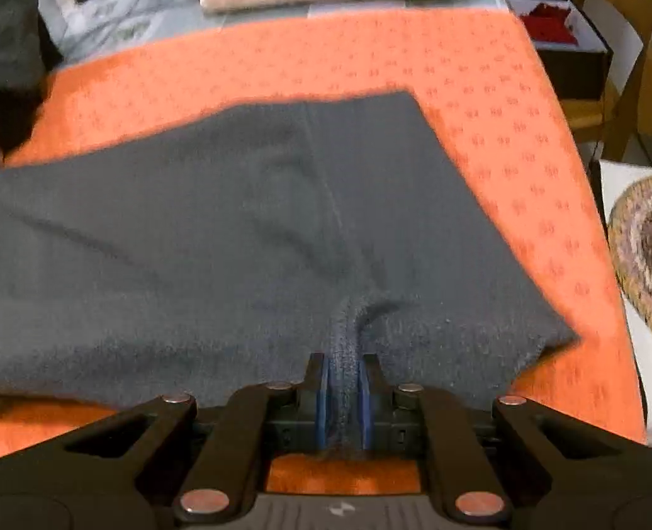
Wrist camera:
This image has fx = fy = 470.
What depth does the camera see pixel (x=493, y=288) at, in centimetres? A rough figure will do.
21 cm

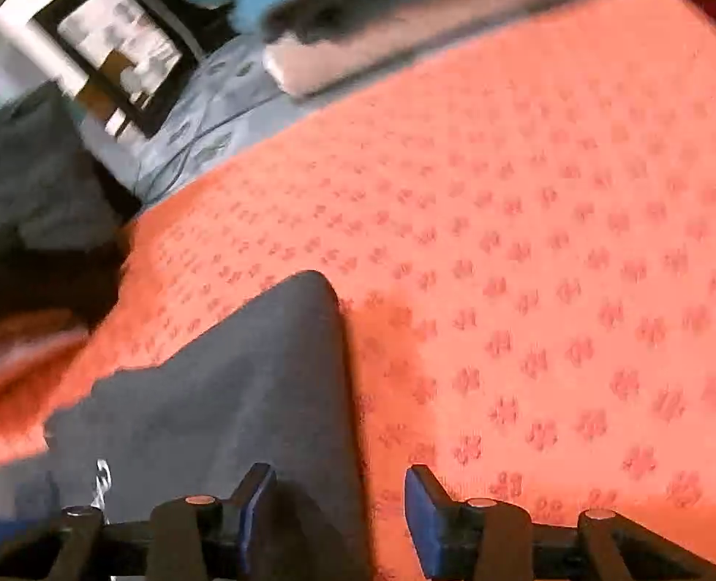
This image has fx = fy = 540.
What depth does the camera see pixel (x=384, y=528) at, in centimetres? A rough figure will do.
18 cm

